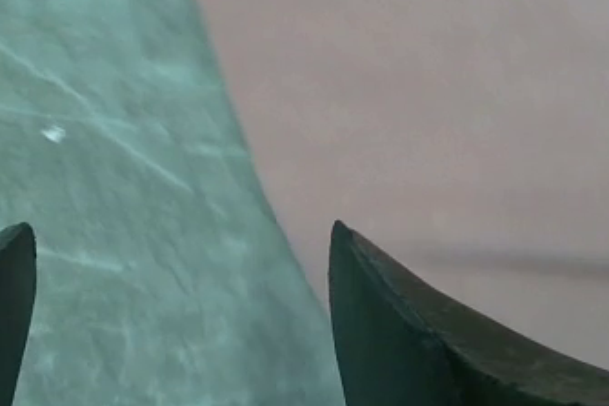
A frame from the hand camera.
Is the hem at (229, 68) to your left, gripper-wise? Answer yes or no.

no

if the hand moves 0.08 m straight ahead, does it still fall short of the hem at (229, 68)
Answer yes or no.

yes

